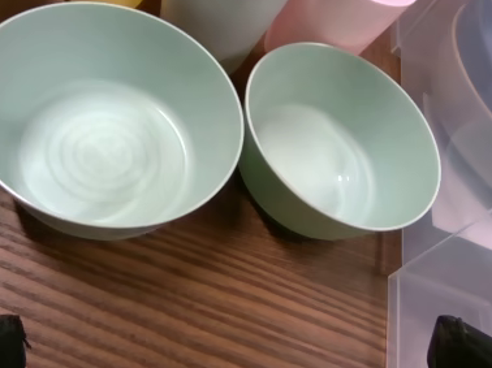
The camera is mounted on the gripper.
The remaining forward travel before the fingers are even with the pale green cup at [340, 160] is 18.2 centimeters.
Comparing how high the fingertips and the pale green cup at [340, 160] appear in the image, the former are lower.
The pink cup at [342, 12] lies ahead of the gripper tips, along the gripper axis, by 18.9 centimeters.
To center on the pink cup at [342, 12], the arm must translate right.
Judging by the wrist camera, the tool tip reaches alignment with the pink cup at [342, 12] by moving up.
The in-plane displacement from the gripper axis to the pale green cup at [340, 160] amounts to 7.1 centimeters to the right and 3.2 centimeters down.
